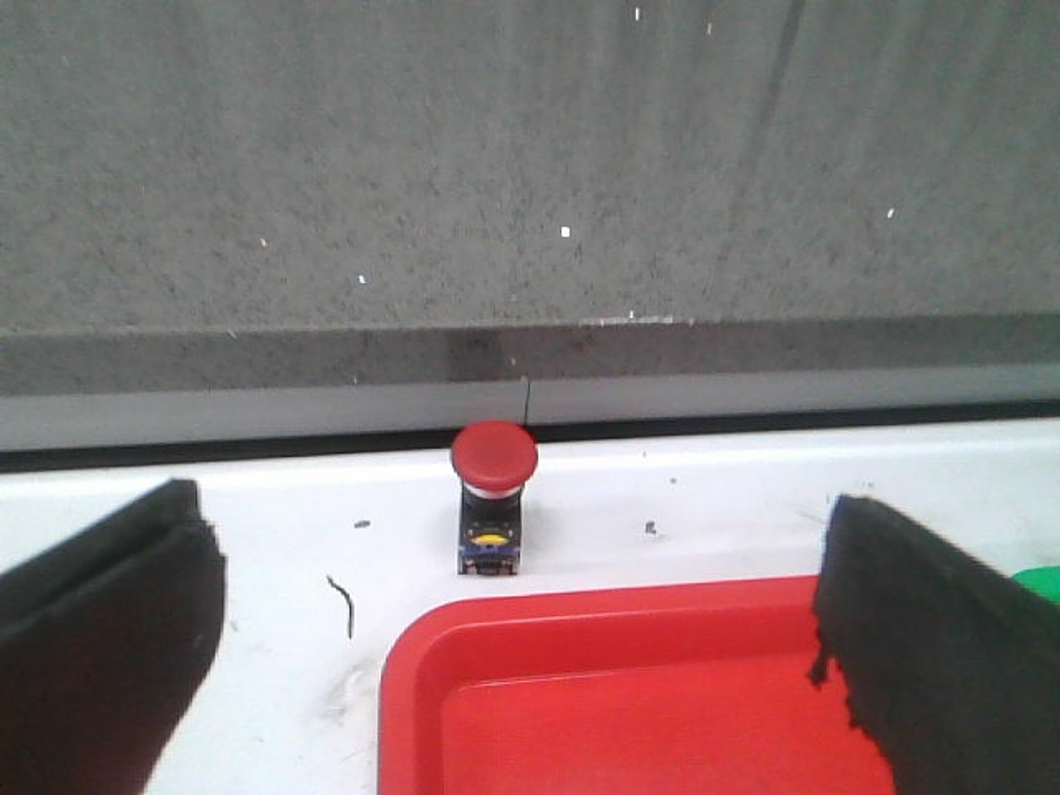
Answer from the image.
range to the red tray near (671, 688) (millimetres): 357
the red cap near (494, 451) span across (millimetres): 37
